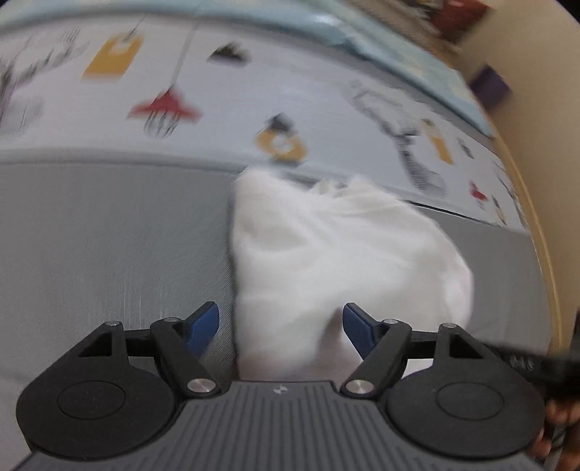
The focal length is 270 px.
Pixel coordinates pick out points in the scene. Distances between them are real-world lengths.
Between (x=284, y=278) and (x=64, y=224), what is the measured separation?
182 millimetres

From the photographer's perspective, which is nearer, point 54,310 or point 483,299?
point 54,310

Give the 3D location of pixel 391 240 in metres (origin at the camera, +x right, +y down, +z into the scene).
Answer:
(0.091, -0.002, 0.215)

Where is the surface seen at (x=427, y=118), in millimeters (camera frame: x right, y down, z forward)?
(340, -292, 524)

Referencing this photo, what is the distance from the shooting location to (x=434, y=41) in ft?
3.195

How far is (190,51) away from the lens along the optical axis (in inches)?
11.87

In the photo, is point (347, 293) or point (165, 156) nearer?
point (347, 293)

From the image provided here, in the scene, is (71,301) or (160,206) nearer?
(71,301)

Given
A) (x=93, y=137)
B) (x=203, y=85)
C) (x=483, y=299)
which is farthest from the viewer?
(x=483, y=299)

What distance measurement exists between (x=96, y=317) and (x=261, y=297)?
0.122m

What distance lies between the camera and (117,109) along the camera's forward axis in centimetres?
22.2

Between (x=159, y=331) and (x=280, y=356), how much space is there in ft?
0.289

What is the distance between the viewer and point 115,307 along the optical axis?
163 mm

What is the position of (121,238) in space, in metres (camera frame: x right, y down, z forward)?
(-0.125, -0.003, 0.184)

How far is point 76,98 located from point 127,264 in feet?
0.705

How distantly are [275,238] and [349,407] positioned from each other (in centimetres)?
14.0

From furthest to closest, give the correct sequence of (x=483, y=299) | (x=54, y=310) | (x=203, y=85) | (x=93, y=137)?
(x=483, y=299)
(x=203, y=85)
(x=93, y=137)
(x=54, y=310)

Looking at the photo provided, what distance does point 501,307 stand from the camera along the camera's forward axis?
1.236 ft

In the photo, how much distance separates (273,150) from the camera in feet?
0.926

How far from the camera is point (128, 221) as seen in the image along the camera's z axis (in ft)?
0.627

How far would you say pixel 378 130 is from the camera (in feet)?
1.293

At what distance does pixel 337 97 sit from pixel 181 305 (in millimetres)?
383

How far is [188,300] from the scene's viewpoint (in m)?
0.188
